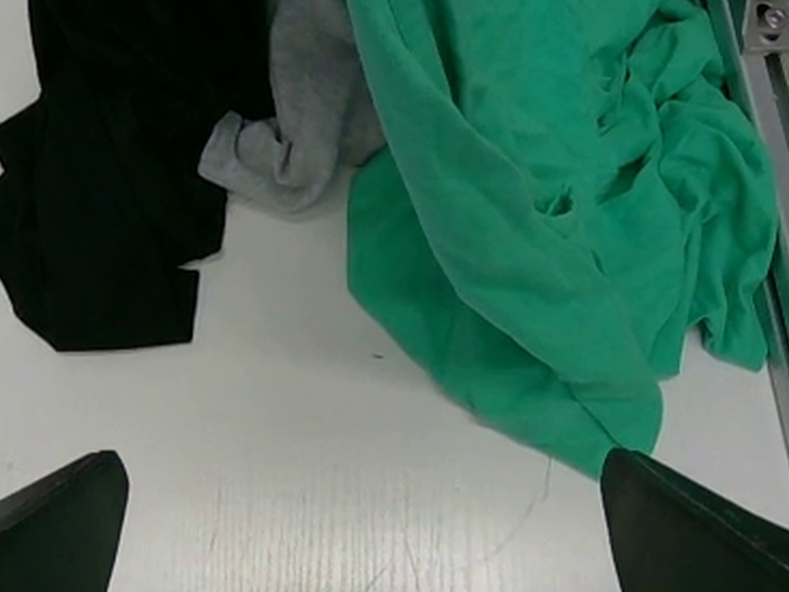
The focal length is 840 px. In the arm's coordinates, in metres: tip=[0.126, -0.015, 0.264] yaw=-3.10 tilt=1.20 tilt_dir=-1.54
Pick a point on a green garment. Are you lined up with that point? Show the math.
Green garment: at (562, 209)
Going straight down, the gripper lands at: (352, 585)
Offset right in the picture ~ 0.086 m
Offset up in the picture ~ 0.143 m
Picture right, in the arm's axes = (cos(yaw), sin(yaw)) = (cos(-3.10), sin(-3.10)) = (-0.999, -0.042)
Picture up, in the arm's axes = (-sin(yaw), cos(yaw)) = (0.042, -0.999)
Move = offset right * picture right + offset up * picture up = 0.086 * (-0.999, -0.042) + 0.143 * (0.042, -0.999) = (-0.080, -0.146) m
Target = tip + move = (0.126, -0.015) + (-0.080, -0.146) = (0.046, -0.161) m
Distance to move = sqrt((-0.080)**2 + (-0.146)**2) = 0.166 m
Lined up (within 0.02 m)? 0.166 >= 0.02, so no
